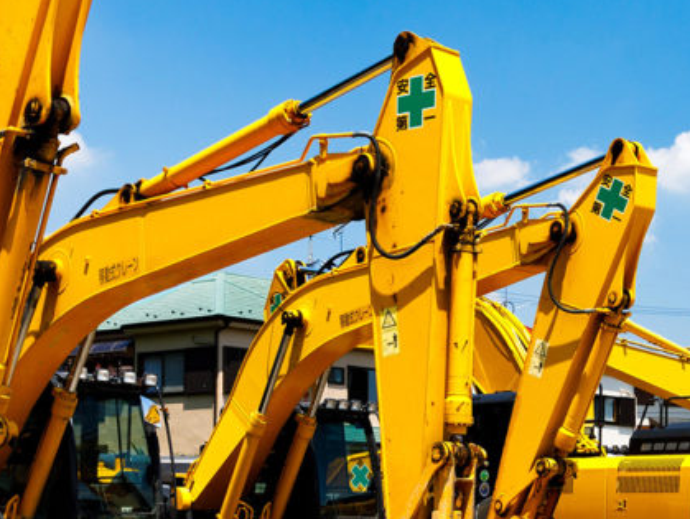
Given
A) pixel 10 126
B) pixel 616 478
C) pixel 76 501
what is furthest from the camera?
pixel 616 478

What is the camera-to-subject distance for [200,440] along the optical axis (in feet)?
125

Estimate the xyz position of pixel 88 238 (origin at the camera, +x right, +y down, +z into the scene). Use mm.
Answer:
(-1868, -144, 10936)

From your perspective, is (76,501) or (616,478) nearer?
(76,501)

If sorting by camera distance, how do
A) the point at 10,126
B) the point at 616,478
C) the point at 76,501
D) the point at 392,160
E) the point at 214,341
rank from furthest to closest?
the point at 214,341 > the point at 616,478 > the point at 76,501 > the point at 392,160 > the point at 10,126

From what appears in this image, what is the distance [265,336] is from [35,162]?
19.7 feet

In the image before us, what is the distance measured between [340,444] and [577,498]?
2759 millimetres

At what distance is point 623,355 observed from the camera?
18254mm

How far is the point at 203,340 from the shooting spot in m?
38.1

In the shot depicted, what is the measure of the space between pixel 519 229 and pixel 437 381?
3.58 m

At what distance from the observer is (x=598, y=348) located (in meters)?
11.3

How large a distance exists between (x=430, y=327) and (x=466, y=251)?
52 centimetres

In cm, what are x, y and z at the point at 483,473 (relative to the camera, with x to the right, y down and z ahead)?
(128, 198, 1337)

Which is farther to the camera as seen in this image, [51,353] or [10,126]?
[51,353]

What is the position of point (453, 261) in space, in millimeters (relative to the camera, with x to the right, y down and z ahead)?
(671, 12, 9032)

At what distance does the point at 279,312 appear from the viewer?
42.5 ft

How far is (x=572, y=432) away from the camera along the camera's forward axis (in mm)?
11219

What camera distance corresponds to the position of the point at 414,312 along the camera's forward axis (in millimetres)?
9145

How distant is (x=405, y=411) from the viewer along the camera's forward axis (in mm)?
9012

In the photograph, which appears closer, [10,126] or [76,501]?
[10,126]

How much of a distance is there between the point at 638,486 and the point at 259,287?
27.5 metres

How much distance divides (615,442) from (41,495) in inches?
1273

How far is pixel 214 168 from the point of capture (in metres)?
10.9
